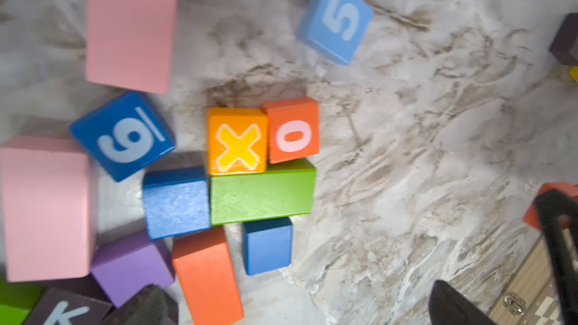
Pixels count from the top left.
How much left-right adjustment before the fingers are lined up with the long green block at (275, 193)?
Left 1.2 cm.
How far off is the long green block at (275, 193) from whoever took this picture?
15.1 cm.
